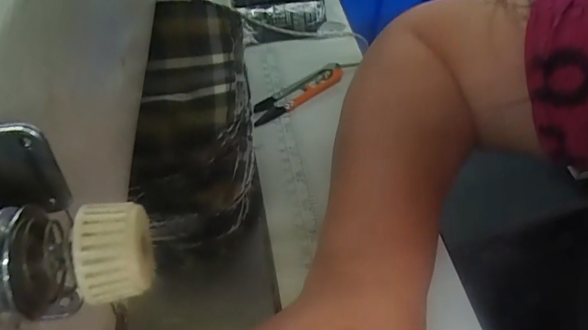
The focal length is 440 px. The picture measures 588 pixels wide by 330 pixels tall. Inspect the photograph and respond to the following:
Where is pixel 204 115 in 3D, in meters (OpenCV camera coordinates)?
(-0.045, -0.025, 0.218)

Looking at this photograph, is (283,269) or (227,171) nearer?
(227,171)

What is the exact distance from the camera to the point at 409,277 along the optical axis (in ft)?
0.749

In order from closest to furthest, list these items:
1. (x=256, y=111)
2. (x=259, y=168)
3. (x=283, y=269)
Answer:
(x=283, y=269)
(x=259, y=168)
(x=256, y=111)

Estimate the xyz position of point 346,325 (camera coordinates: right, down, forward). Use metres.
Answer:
(0.024, 0.074, 0.202)

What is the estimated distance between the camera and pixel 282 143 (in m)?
0.358

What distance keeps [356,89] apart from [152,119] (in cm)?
14.1

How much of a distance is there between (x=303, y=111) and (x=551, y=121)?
0.189 metres

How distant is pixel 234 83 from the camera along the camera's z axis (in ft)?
0.775

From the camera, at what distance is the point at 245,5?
42.0 centimetres

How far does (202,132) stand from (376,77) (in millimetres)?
131

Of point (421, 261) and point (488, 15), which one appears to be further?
point (488, 15)

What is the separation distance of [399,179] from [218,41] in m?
0.139

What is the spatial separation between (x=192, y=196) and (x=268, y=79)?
0.689 ft

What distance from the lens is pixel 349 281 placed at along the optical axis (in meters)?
0.219

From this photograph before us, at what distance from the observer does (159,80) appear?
9.68 inches

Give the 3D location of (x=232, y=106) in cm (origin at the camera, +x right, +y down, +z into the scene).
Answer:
(-3.1, -3.0, 22.5)

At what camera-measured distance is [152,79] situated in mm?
246

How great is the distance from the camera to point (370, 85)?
0.947 ft

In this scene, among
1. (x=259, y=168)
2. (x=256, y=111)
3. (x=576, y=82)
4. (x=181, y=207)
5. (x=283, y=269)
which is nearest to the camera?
(x=181, y=207)

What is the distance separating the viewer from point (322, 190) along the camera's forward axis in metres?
0.335

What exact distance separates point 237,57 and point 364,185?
109 mm
